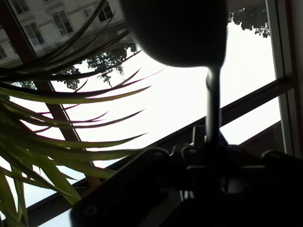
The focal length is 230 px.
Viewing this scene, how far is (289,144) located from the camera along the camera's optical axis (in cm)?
143.7

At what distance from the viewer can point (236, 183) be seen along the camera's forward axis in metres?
0.108

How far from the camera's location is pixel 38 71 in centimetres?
26.8

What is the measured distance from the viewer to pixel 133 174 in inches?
4.07

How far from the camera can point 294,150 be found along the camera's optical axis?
143.3 cm

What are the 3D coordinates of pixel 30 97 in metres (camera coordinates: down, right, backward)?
(-0.019, -0.142, -0.278)

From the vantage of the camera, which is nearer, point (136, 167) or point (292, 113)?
point (136, 167)

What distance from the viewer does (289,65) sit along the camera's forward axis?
1.133 meters

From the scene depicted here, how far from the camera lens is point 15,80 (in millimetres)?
272

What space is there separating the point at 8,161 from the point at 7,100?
71mm

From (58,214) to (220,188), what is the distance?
1.040 m

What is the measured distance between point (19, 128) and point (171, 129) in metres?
0.928

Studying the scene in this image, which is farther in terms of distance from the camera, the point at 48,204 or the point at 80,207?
the point at 48,204

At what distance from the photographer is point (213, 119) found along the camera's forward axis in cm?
12.8

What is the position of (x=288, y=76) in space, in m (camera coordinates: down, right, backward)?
(-0.192, 0.716, -1.177)

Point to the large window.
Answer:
(184, 100)

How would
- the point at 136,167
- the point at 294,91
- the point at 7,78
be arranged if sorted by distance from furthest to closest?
the point at 294,91 > the point at 7,78 > the point at 136,167

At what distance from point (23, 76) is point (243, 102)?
1.118 meters
